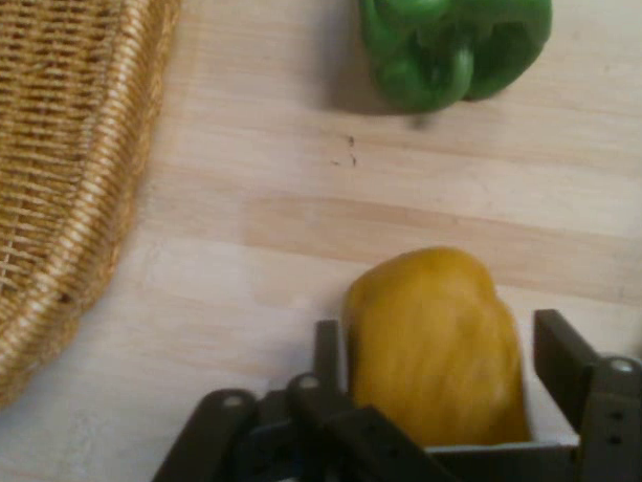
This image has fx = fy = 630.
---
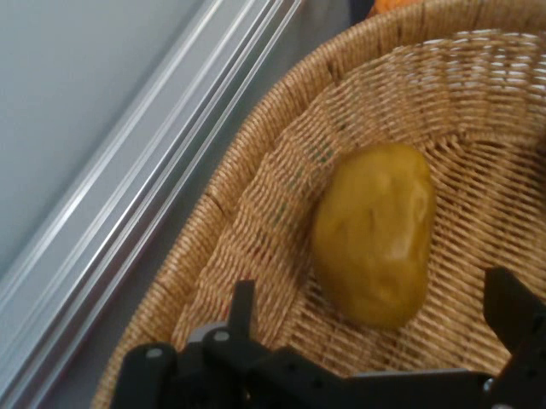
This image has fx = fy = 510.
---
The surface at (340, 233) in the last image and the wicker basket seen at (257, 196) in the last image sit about 4.8 cm from each other.
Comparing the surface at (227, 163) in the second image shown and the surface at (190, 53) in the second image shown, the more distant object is the surface at (190, 53) in the second image shown.
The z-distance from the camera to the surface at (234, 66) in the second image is 47.0 cm.
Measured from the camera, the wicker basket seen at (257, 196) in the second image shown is 26.6 cm away.
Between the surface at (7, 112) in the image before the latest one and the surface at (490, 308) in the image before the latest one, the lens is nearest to the surface at (490, 308) in the image before the latest one.
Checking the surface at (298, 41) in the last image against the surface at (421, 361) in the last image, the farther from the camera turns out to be the surface at (298, 41) in the last image.
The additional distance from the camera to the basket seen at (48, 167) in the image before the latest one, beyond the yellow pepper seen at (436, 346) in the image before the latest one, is 9.7 cm.
